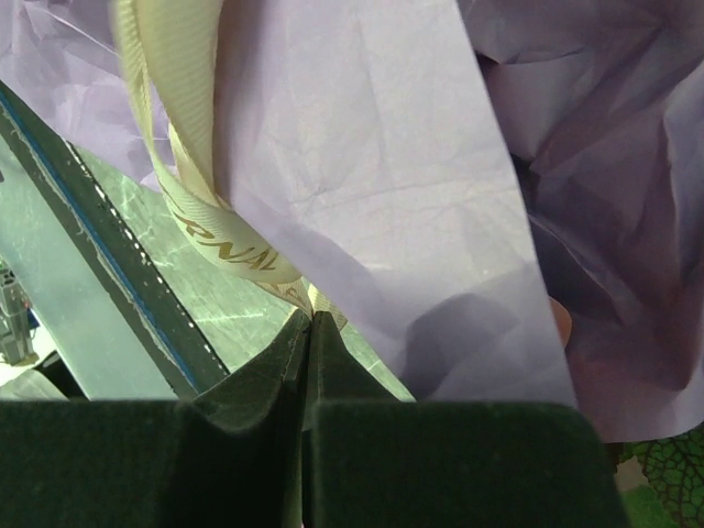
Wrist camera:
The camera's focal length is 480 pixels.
Tell me the distance from the camera to pixel (674, 68). Use a full sentence.
Answer: Looking through the camera, pixel (674, 68) is about 73 mm away.
Camera distance of pixel (668, 382)? Use a full sentence.
Answer: The distance between the camera and pixel (668, 382) comes out to 78 mm.
Which has more distance from the camera: pixel (76, 295) or pixel (580, 270)? Use a full sentence.
Answer: Comparing pixel (580, 270) with pixel (76, 295), the object at greater depth is pixel (76, 295).
